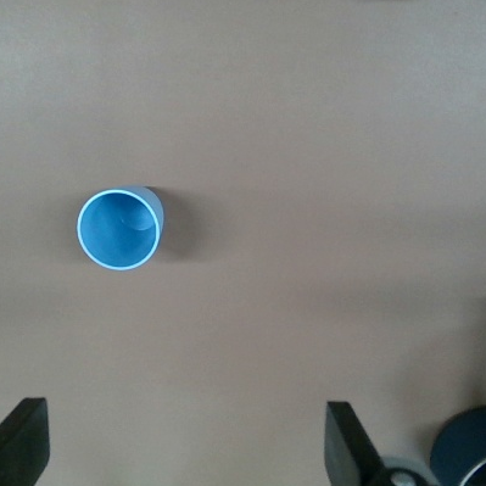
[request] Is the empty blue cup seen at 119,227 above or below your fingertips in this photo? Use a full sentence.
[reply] In the photo, the empty blue cup seen at 119,227 is above the fingertips.
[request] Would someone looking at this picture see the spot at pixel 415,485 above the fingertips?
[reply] No.
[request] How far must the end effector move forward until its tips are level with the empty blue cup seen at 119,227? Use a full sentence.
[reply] Only counting the approach direction, the empty blue cup seen at 119,227 is forward of the fingertip plane by 379 mm.
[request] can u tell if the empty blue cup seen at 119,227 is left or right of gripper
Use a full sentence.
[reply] To line up with the empty blue cup seen at 119,227, the gripper must shift left.
